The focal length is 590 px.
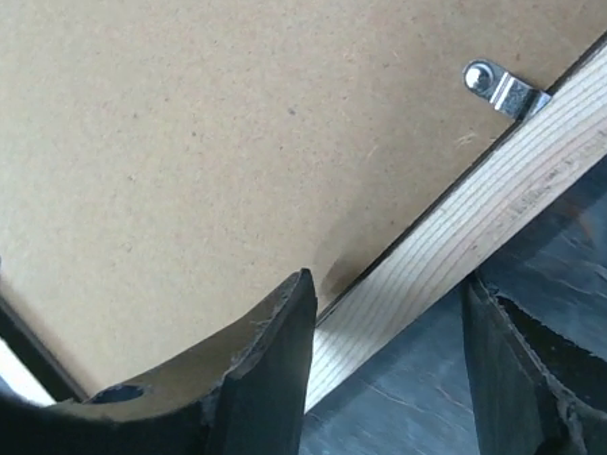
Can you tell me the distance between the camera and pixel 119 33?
0.18 meters

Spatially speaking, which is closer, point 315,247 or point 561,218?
point 561,218

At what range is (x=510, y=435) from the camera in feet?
0.28

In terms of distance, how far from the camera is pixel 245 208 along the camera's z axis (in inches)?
6.87

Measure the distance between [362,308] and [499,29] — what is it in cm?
7.5

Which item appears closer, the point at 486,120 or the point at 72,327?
the point at 486,120

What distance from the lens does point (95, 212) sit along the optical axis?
8.09 inches

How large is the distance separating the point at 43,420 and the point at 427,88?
0.12 meters

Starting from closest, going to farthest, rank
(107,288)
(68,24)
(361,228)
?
(361,228), (68,24), (107,288)

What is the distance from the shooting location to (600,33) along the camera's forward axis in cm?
11.4

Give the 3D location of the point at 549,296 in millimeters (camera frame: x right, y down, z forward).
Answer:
(61, 17, 137)

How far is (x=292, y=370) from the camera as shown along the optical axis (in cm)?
11.3

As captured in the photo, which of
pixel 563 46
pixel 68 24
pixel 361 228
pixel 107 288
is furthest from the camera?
pixel 107 288

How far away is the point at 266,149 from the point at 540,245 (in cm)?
7.8

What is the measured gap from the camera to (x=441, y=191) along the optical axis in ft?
0.47

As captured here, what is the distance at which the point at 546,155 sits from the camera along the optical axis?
0.12m

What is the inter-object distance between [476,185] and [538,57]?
0.03 m

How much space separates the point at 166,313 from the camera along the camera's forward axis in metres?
0.20

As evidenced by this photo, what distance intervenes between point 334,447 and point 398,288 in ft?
0.24

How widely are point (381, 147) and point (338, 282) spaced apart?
4.1 centimetres

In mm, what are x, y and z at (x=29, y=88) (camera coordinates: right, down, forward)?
(-87, -45, 203)

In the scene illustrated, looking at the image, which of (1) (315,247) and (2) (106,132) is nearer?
(1) (315,247)

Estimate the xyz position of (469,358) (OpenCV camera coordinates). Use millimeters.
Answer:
(38, 30, 129)
